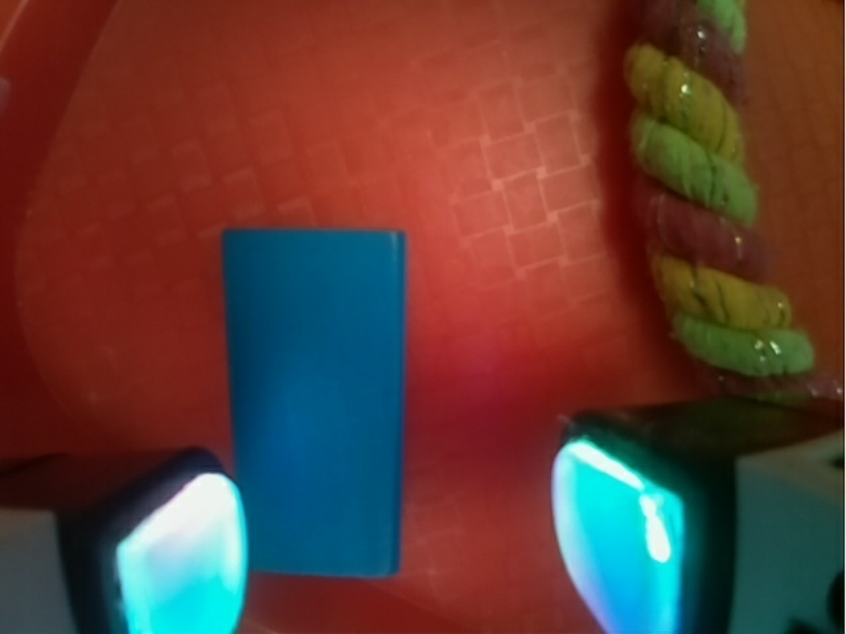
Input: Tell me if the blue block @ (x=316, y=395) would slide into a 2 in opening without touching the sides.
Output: yes
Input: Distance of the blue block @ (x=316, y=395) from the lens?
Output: The distance from the camera to the blue block @ (x=316, y=395) is 0.07 m.
